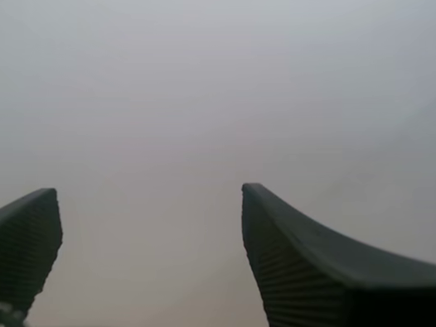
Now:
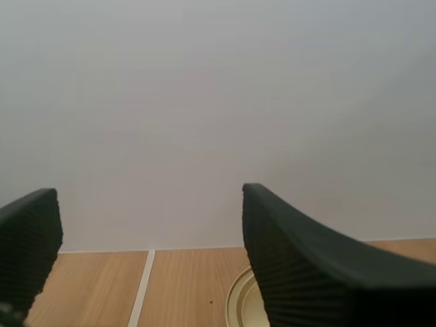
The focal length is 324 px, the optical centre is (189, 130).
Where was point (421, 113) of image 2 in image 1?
[346, 224]
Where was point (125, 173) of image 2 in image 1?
[62, 268]
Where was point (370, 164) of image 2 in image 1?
hidden
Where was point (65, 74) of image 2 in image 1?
[9, 166]
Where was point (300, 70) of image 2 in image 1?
[241, 179]
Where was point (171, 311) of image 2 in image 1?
out of view
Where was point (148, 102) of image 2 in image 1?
[94, 199]
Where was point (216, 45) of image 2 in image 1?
[165, 151]
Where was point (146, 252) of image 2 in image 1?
out of view
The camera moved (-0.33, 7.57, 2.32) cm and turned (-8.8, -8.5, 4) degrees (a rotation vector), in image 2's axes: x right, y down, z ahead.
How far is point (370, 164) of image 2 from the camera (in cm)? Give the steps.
Same point in image 1: hidden, so can't triangulate
Estimated depth ~ 48.4 cm
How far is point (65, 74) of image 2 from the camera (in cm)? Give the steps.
Same point in image 1: (9, 166)
Lens distortion: small
Without the rotation = (9, 166) rotated by (8.8, 8.5, -4) degrees = (70, 125)
Disparity in y = 125 - 74 = 51 px
Pixels from centre = 125 - 130 = -5 px
Depth = (focal length * move down - pixels from centre * move ahead) / disparity = (324 * 7.57 - (-5) * 2.32) / 51 = (2452.68 - (-11.6)) / 51 = 2464.28 / 51 = 48.3 cm
